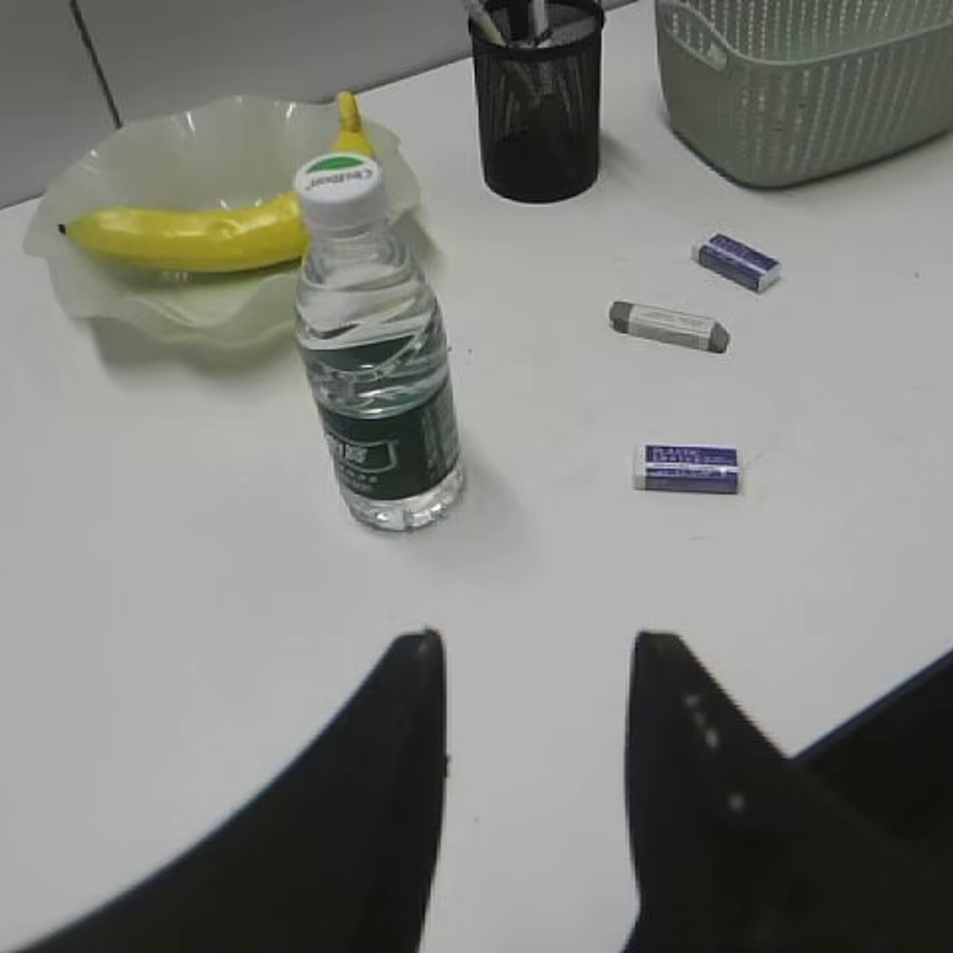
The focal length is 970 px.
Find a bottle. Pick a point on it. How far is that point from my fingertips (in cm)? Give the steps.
Where the fingertips would meet: at (535, 726), depth ≈ 12.0 cm
Bottle: at (380, 378), depth ≈ 36.3 cm
Ahead = object depth - fingertip depth = 36.3 - 12.0 = 24.3 cm
Right of the fingertips ≈ -5.2 cm
Down from the fingertips ≈ -5.8 cm
Distance = sqrt(ahead^2 + right^2 + down^2) = sqrt(24.3^2 + (-5.2)^2 + (-5.8)^2) = 25.5 cm
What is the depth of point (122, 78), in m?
0.636
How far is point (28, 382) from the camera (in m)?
0.524
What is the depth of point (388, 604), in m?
0.413
